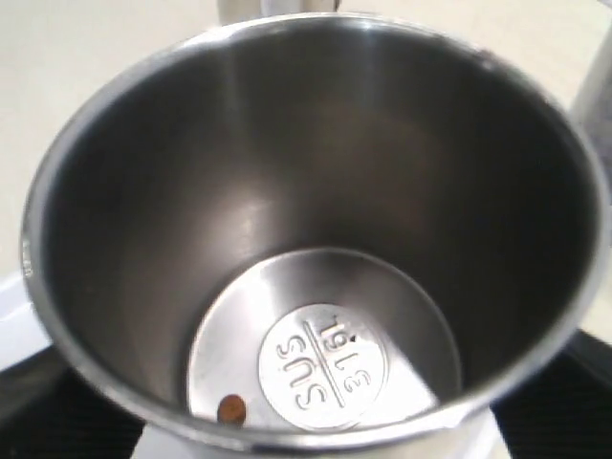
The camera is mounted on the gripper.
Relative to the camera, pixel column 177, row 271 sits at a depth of 0.11 metres.
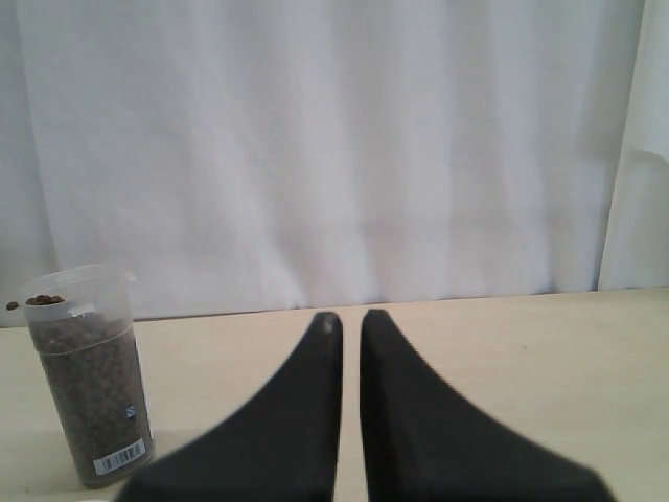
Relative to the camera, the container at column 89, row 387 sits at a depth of 0.40 metres.
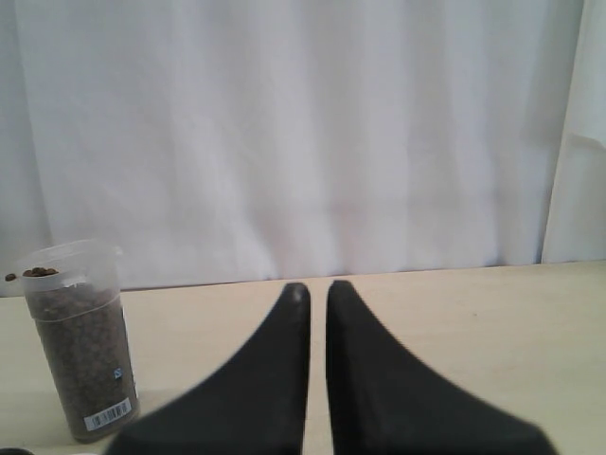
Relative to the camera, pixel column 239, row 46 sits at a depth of 0.62 metres.
